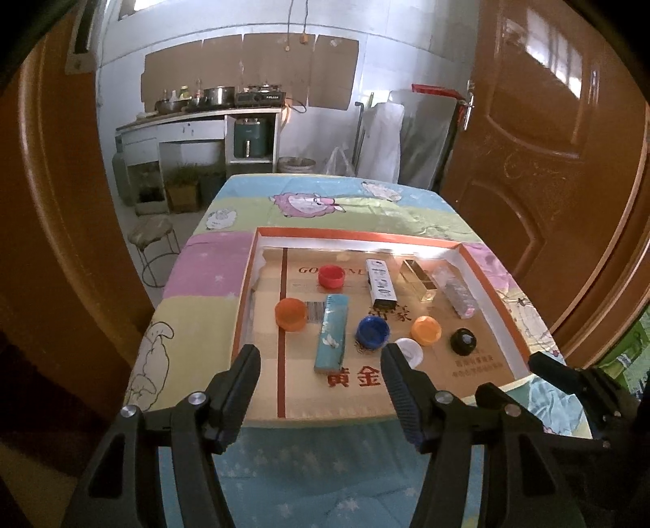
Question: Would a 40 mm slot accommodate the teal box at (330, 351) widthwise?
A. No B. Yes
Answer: B

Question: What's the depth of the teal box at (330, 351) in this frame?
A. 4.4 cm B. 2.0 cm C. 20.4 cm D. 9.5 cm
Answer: C

